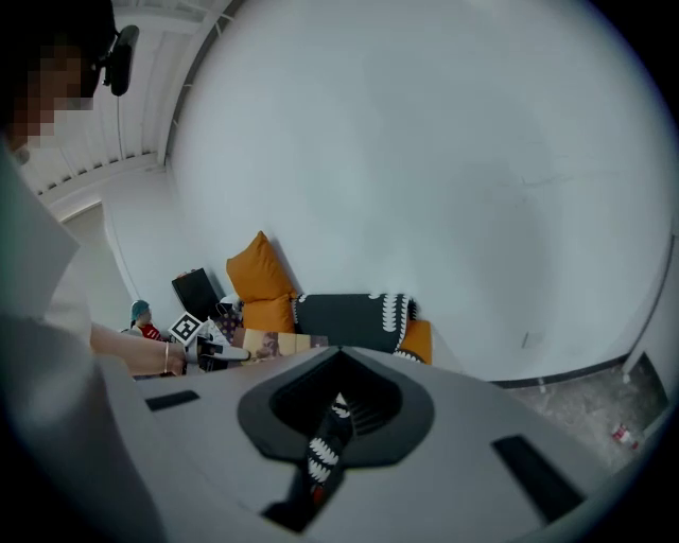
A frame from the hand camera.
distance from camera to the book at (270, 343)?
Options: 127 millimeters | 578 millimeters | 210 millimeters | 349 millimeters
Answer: 349 millimeters
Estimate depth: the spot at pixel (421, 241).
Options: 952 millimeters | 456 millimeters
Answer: 456 millimeters
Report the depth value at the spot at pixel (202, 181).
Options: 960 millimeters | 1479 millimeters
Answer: 960 millimeters
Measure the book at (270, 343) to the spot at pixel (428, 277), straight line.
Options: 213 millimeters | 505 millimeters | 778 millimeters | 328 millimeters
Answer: 505 millimeters
